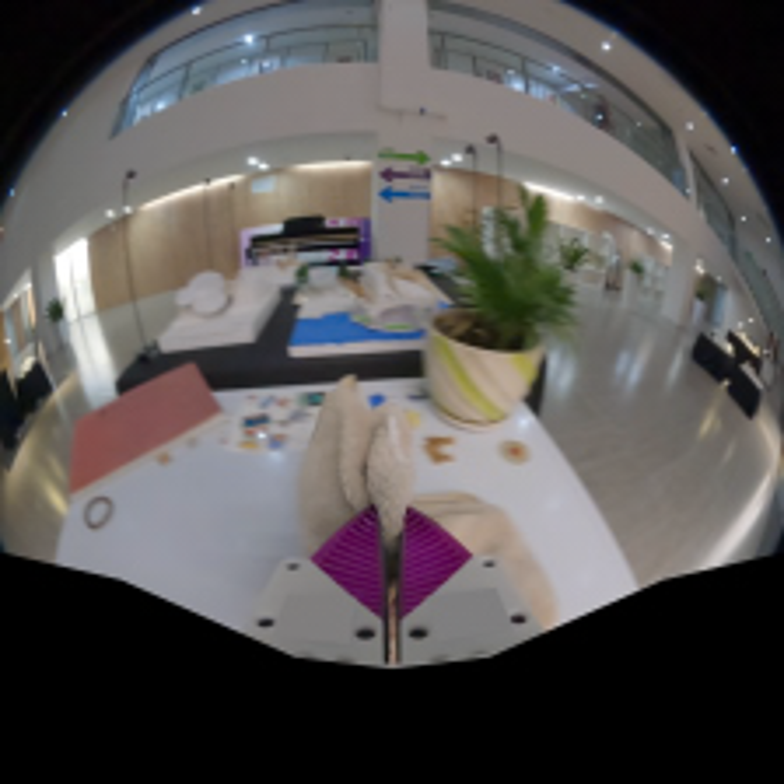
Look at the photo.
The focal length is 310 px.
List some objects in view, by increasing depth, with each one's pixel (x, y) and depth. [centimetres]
- beige cloth: [484, 530]; 27.9 cm
- potted green plant: [481, 355]; 36.7 cm
- white plush toy: [204, 295]; 78.6 cm
- potted green plant: [575, 253]; 378.4 cm

